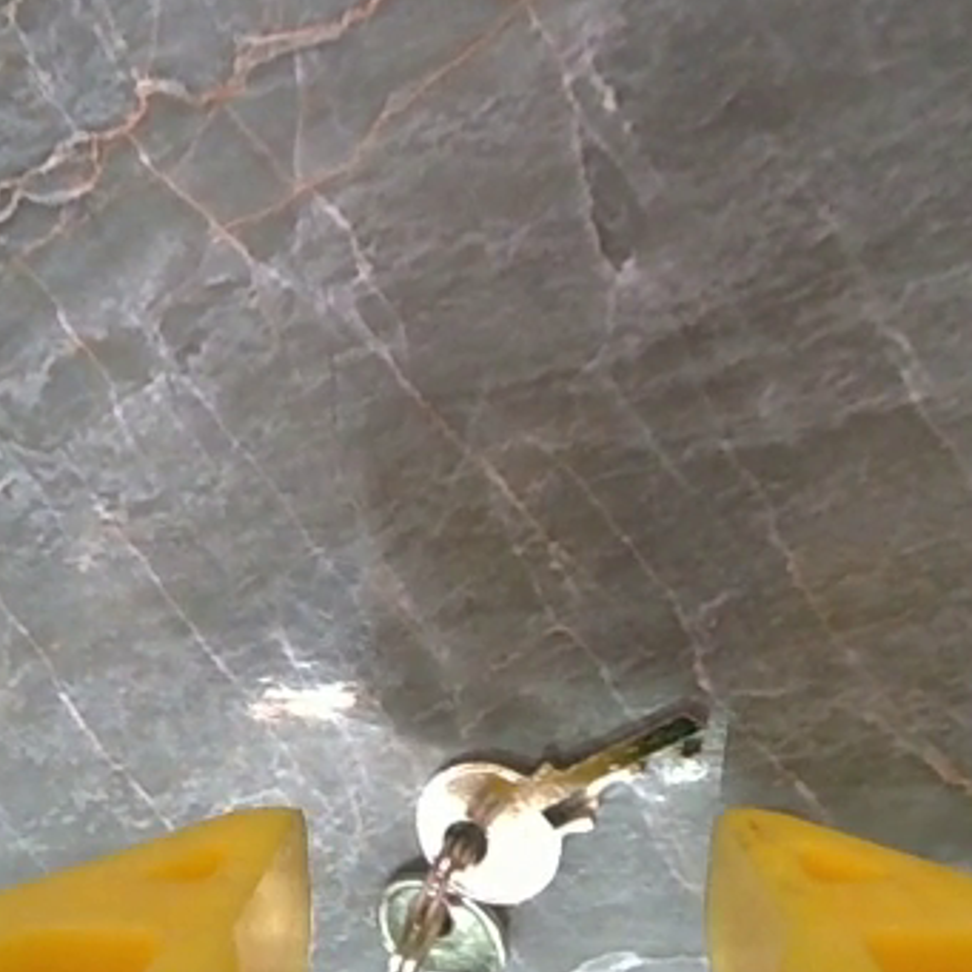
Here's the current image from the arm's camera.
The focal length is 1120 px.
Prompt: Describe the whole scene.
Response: A grey, stone-like surface with white and rust-coloured veins fills most of the view. Near the bottom, a shiny metal key lies joined to what looks like a second key, with a yellow gripper jaw on either side. A shadow darkens part of the surface, and there is a bright reflection to the left of the keys.

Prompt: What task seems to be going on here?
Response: Picking up some keys

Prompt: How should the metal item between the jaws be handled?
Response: Grip it firmly by its flat, rounded head, since it is thin and smooth and could slip.

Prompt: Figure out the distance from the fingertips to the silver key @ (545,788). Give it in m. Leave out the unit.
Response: 0.011

